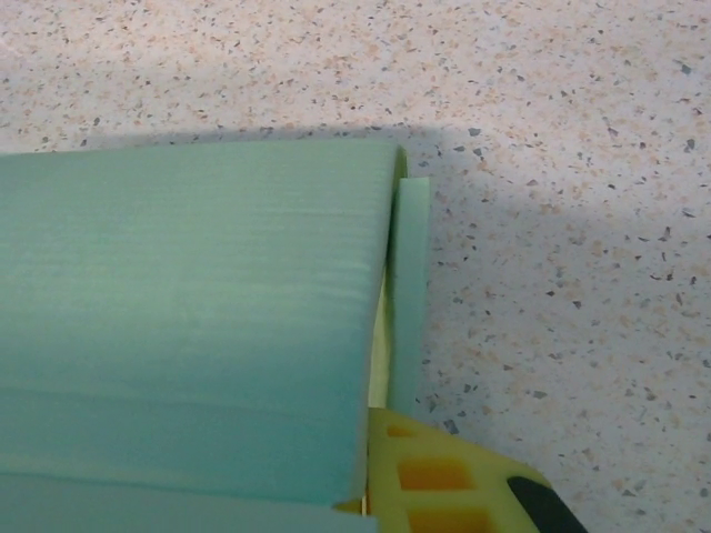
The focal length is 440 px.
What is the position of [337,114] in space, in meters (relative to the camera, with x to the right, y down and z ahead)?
(-0.008, -0.064, 0.177)

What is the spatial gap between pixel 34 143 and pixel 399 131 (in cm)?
17.2

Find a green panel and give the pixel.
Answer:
(189, 311)

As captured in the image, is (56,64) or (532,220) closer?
(532,220)

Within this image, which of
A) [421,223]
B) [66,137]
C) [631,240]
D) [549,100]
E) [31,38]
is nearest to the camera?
[421,223]

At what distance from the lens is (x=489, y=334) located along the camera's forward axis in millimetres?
139

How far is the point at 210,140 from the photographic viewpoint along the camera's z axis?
0.18 meters

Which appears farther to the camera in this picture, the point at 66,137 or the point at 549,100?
the point at 66,137

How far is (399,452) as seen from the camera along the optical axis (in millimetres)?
71

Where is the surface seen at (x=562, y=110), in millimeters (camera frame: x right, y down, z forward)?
(76, -59, 160)

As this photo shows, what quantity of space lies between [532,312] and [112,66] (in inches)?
8.69

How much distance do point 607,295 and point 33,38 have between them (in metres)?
0.30

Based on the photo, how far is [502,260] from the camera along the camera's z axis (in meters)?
0.15

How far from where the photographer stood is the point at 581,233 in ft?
0.47

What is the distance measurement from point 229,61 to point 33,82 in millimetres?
106

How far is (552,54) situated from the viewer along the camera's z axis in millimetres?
168

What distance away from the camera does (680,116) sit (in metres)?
0.15

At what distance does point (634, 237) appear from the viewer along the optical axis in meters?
0.14
